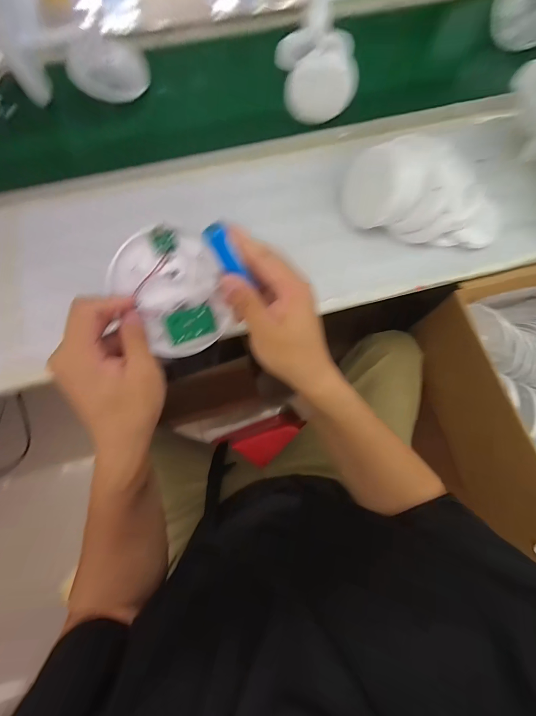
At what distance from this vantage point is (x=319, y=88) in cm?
51.7

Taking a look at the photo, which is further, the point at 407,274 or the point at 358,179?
the point at 407,274

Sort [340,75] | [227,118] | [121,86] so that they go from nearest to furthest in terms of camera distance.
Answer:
1. [340,75]
2. [121,86]
3. [227,118]

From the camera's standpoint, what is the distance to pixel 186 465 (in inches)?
23.31

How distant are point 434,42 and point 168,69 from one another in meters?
0.64

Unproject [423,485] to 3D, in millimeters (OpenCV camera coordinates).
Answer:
(158, 130, 307)

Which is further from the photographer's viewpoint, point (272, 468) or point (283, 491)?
point (272, 468)

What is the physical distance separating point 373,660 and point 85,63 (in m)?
0.87

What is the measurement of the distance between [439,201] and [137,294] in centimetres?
42.0

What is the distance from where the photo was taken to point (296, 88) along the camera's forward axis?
1.701 ft

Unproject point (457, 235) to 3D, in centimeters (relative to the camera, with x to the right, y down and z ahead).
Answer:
(29.5, -19.1, 46.9)

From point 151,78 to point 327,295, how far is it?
1.783 feet

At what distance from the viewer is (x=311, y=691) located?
17.3 cm

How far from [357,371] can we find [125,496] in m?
0.44

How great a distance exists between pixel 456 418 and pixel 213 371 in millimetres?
623

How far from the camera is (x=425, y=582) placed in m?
0.23

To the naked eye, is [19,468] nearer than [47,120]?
No

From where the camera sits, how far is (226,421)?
3.524 ft

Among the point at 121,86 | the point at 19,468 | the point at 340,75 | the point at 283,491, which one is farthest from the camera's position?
the point at 19,468

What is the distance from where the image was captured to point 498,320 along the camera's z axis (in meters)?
0.51

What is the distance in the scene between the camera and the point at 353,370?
584 millimetres

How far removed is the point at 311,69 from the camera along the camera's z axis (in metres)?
0.50

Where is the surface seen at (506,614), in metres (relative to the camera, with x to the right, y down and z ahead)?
(0.141, 0.151, 0.178)
